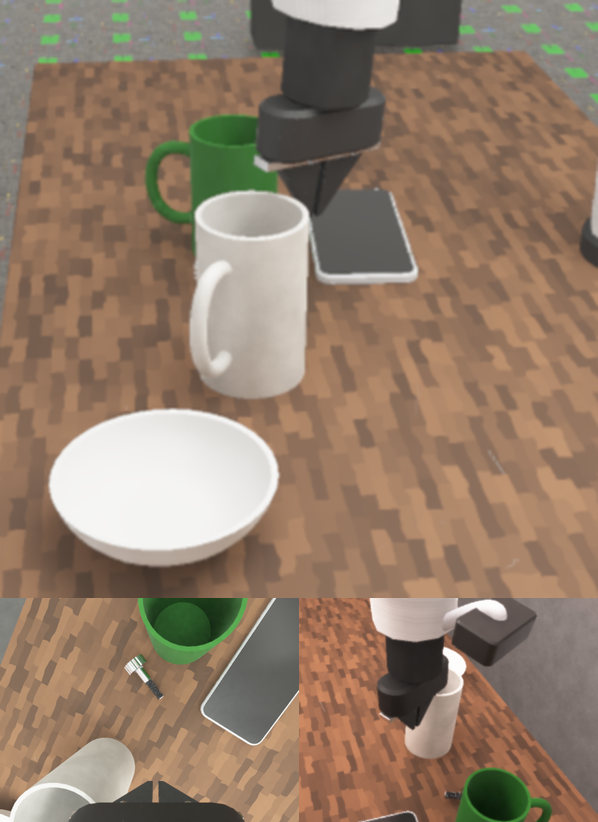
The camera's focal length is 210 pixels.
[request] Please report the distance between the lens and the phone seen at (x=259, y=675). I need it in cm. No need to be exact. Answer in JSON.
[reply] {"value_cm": 22}
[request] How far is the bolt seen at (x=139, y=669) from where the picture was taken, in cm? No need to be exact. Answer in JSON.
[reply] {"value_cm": 22}
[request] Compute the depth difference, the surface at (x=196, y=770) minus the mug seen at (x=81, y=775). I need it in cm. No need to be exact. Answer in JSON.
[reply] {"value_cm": 9}
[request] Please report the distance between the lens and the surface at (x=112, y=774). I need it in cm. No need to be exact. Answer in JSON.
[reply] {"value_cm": 18}
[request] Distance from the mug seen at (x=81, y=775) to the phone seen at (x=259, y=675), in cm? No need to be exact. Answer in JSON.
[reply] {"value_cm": 20}
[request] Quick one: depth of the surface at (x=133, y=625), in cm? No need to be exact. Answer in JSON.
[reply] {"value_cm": 23}
